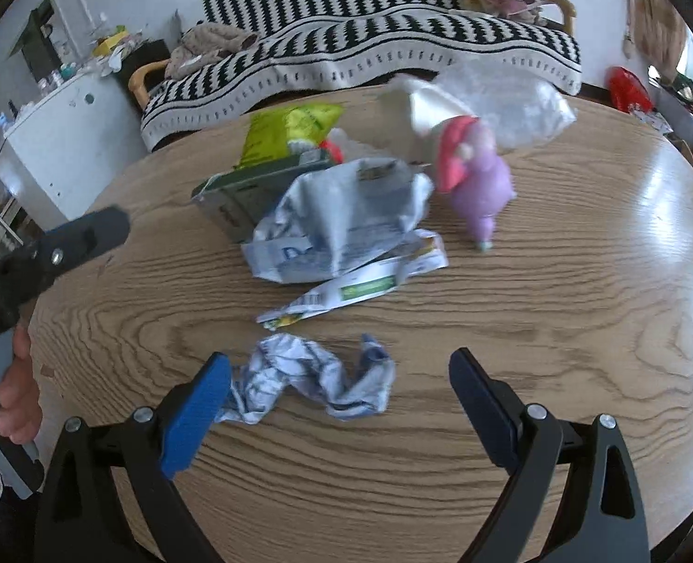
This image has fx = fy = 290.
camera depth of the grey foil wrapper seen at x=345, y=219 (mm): 141
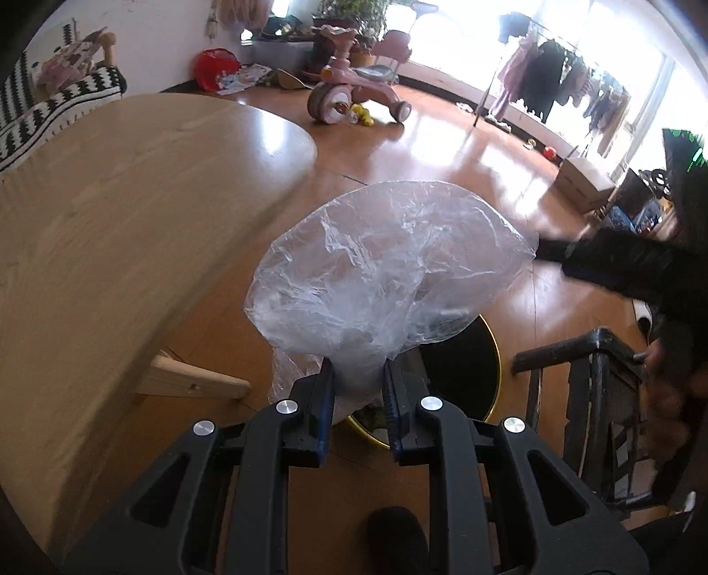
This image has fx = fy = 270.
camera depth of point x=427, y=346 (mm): 476
